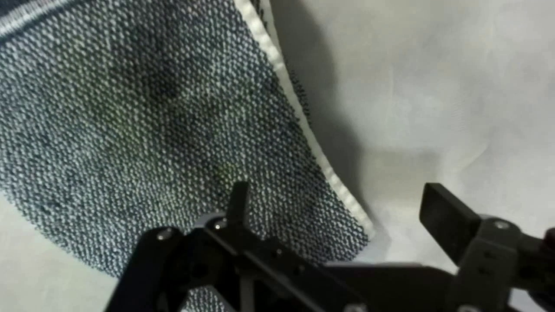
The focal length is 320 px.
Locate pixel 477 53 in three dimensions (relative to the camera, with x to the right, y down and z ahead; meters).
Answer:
(0.136, -0.071, 0.216)

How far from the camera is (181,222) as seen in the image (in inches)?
7.19

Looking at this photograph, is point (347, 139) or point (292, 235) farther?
point (347, 139)

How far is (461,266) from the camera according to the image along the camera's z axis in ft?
0.285

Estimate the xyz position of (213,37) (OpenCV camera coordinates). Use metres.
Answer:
(-0.034, -0.064, 0.171)

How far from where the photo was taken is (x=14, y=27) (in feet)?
0.501

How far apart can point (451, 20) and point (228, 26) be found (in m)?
0.155

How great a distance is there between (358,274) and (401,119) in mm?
151

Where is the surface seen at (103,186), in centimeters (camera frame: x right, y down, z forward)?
(-9.8, 1.6, 17.8)

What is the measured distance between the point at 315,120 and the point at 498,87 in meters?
0.124

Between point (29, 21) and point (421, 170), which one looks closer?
point (29, 21)

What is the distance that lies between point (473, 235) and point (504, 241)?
16mm

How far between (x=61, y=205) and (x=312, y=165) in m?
0.143

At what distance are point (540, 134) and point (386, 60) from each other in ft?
0.369

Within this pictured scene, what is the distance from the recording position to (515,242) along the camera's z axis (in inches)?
4.14

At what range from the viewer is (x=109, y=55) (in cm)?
16.0

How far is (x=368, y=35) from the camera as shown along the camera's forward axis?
0.725 feet

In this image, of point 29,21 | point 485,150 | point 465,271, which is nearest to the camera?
point 465,271

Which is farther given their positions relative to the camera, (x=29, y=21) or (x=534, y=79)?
(x=534, y=79)

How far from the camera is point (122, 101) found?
0.545 feet

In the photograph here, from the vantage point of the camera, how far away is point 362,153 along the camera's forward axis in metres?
0.217

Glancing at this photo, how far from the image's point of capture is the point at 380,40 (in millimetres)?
220

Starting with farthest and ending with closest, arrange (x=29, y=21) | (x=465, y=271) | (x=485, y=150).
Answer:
(x=485, y=150), (x=29, y=21), (x=465, y=271)
